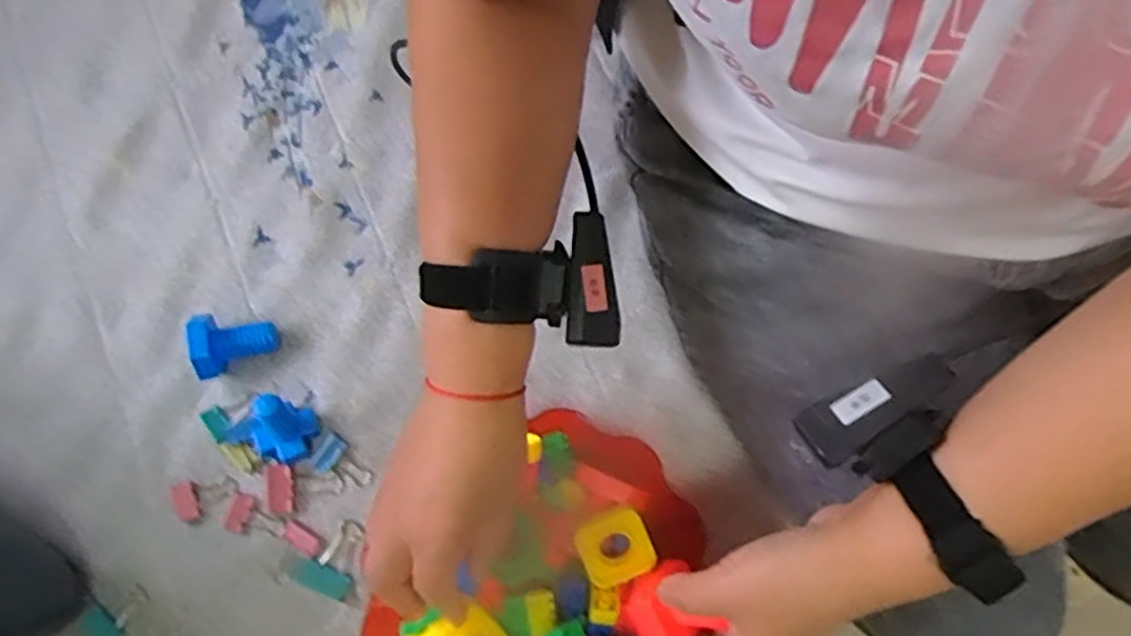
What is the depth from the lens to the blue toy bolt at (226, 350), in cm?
53.0
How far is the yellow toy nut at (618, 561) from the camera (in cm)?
46.4
